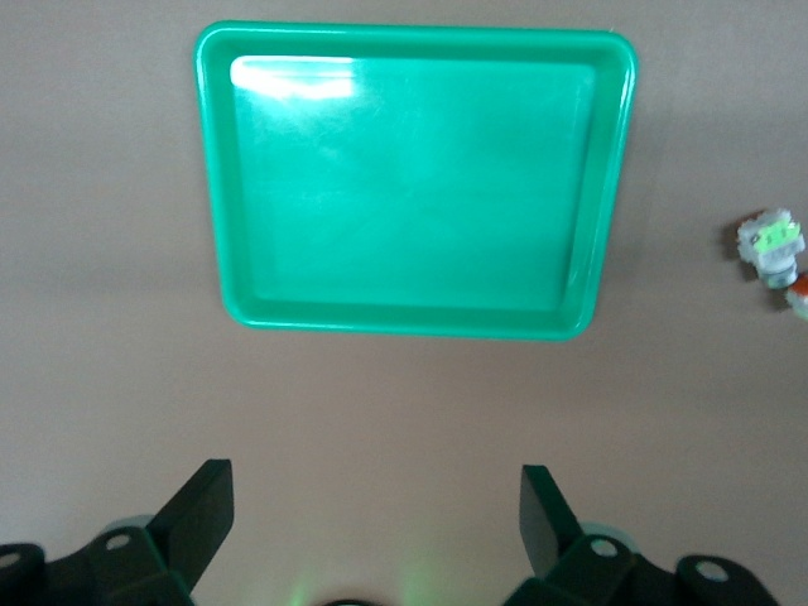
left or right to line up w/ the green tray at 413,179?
Right
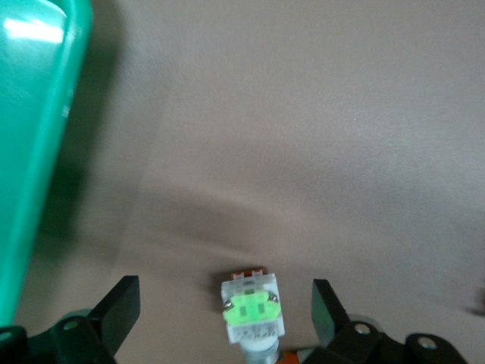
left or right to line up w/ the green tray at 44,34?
Left
